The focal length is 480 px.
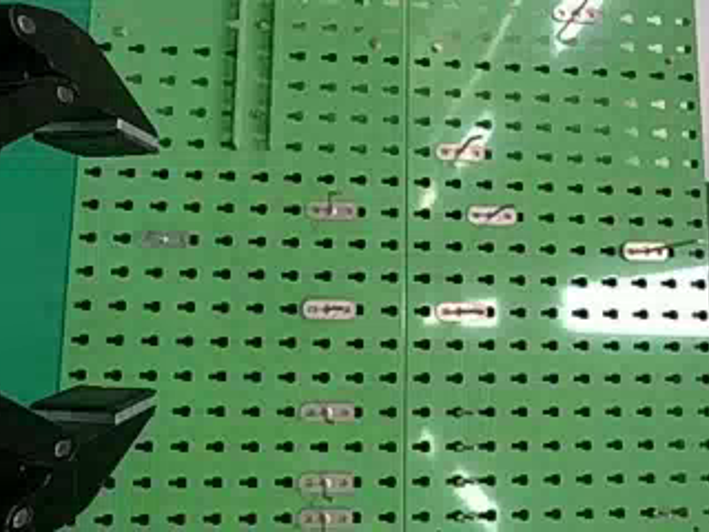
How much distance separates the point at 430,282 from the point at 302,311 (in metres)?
0.21

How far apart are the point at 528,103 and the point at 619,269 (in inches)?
12.81

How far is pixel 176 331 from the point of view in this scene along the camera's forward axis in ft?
2.46

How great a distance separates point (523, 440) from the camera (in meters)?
0.76

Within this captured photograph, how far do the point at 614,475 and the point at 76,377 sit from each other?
2.861 ft

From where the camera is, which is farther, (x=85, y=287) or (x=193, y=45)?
(x=193, y=45)

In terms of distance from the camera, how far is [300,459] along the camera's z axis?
29.19 inches

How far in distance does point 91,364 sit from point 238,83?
50.3cm

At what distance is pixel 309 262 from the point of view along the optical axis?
775 mm

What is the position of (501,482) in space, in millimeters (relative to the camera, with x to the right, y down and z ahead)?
(236, 346, 757)

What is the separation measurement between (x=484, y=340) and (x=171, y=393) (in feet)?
1.65

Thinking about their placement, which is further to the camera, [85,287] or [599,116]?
[599,116]

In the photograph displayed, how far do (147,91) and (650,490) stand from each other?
1.05 m

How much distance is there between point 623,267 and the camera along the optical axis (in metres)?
0.81

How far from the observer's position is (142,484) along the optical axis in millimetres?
748

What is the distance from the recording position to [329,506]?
2.427 feet

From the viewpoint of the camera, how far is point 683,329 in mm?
799

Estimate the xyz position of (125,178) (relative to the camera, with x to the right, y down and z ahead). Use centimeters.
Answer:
(-36.8, -14.0, 77.1)

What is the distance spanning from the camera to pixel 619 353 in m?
0.79

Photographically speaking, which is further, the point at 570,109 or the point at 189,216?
the point at 570,109

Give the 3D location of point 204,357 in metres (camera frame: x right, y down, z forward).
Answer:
(-0.233, 0.144, 0.749)
